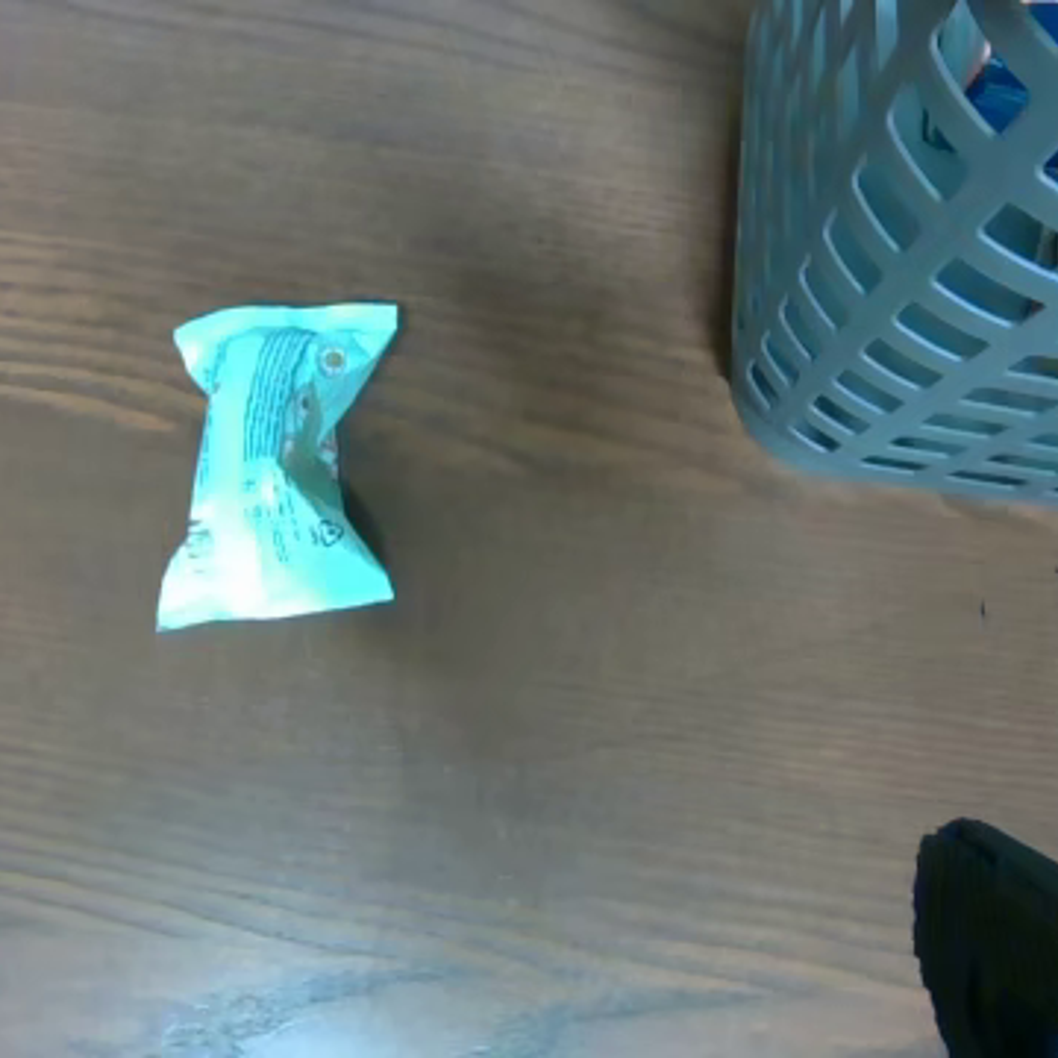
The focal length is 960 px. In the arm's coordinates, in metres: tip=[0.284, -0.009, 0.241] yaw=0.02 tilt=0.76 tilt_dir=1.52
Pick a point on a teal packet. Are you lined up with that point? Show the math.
Teal packet: at (271, 559)
Where the gripper would land, going straight down: (401, 837)
Gap right in the picture ≈ -0.045 m
Gap up in the picture ≈ 0.089 m
Picture right, in the arm's axes = (cos(yaw), sin(yaw)) = (cos(0.02), sin(0.02)) = (1.000, 0.020)
Picture up, in the arm's axes = (-sin(yaw), cos(yaw)) = (-0.020, 1.000)
Move = gap right · picture right + gap up · picture up = -0.045 · (1.000, 0.020) + 0.089 · (-0.020, 1.000) = (-0.047, 0.088) m
Goal = tip + move = (0.284, -0.009) + (-0.047, 0.088) = (0.237, 0.079) m
Length of the move = √((-0.047)² + 0.088²) = 0.100 m
Lined up (within 0.02 m)? 0.100 ≥ 0.02, so no
